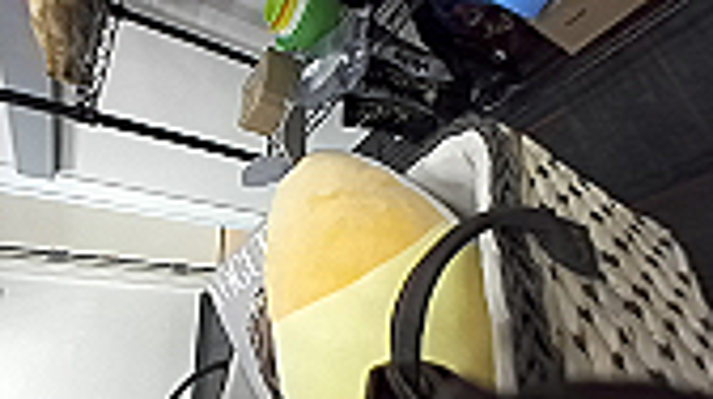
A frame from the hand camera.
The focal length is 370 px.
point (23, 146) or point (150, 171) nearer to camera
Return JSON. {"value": "point (23, 146)"}
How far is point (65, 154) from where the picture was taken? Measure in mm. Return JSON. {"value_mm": 899}
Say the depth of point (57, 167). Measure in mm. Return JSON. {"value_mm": 932}
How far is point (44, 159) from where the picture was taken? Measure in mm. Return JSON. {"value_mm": 877}
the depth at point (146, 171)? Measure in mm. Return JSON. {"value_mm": 991}
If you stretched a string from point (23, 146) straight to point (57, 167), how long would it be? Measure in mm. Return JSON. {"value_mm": 107}
